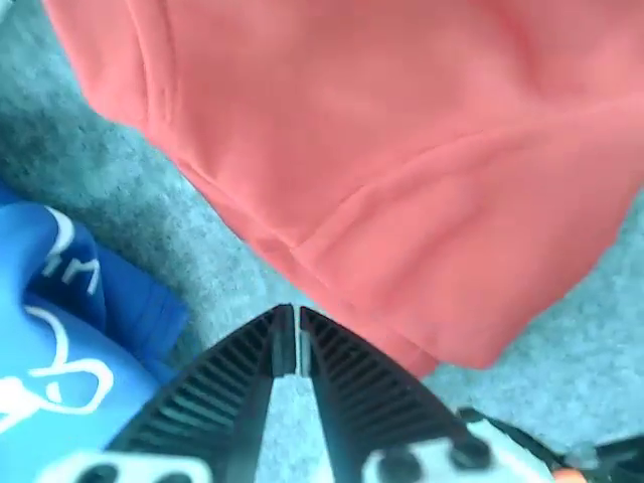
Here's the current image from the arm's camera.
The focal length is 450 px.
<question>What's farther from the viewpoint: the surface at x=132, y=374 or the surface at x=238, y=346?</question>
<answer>The surface at x=132, y=374</answer>
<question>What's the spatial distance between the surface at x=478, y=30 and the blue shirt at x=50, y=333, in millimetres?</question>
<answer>153 mm</answer>
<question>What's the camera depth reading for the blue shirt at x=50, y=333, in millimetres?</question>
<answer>114 mm</answer>
